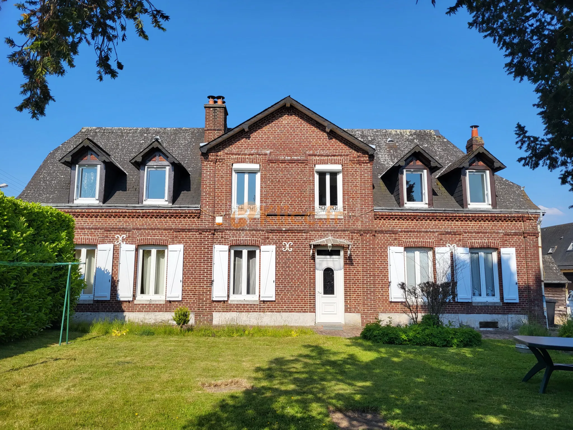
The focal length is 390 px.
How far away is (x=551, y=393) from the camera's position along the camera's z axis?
6.06m

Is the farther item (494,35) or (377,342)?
(377,342)

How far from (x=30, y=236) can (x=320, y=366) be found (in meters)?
7.56

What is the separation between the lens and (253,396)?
5.66 metres

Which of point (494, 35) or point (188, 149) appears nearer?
point (494, 35)

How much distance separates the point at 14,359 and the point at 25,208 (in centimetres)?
371

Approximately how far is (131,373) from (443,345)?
7464mm

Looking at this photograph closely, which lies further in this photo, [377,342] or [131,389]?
[377,342]

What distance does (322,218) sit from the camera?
1336cm

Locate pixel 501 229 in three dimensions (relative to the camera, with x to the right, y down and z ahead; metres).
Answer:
(7.62, 0.53, 13.87)

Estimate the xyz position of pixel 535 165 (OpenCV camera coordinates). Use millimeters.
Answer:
(5675, -1118, 8914)

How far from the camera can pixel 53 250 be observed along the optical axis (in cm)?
1036

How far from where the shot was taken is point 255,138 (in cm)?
1374

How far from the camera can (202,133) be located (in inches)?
668

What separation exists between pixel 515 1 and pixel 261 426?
7381 millimetres

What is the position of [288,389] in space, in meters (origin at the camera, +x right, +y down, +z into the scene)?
(0.02, 2.72, 6.11)

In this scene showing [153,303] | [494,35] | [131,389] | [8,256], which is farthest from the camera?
[153,303]

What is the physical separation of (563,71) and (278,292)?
9409 millimetres

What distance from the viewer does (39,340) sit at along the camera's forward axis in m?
9.61

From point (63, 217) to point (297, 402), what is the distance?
29.2 ft

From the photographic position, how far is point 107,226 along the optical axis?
13.3m

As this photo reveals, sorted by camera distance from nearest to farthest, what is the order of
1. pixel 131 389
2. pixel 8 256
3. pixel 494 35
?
pixel 131 389 → pixel 494 35 → pixel 8 256

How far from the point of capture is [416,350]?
30.8ft
